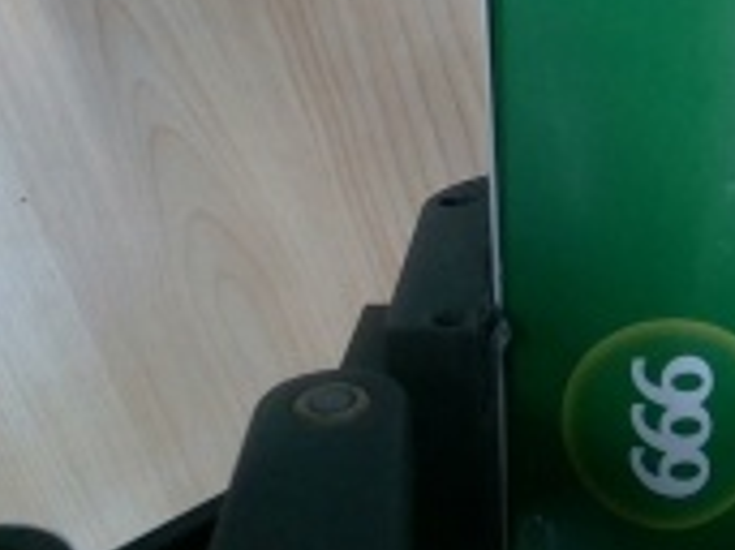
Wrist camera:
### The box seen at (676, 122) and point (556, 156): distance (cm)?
Around 1.0 cm.

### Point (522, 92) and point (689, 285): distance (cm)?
Around 2.1 cm.

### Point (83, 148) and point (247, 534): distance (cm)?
Around 27.0 cm.

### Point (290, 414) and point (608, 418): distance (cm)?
Around 2.6 cm.

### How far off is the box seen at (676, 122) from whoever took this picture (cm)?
Around 7.0 cm.

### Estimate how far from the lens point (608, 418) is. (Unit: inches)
Around 3.1 in.

